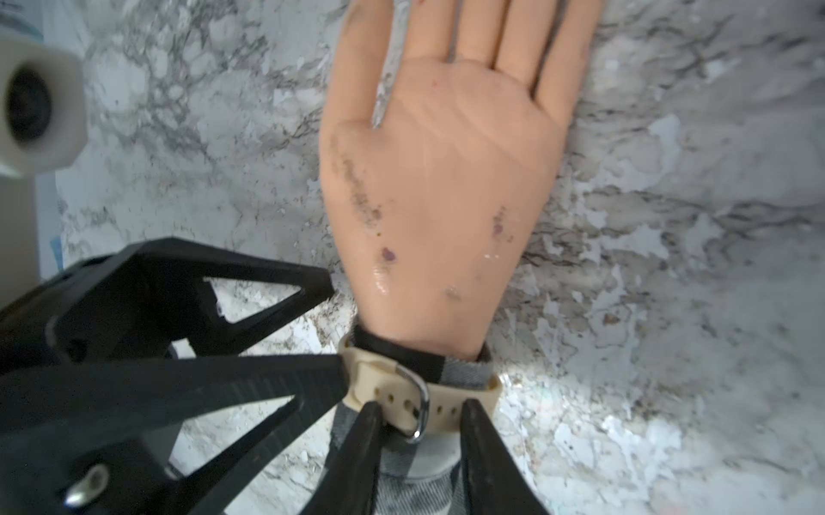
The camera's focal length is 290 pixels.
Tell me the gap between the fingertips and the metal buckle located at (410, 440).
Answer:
0.6 centimeters
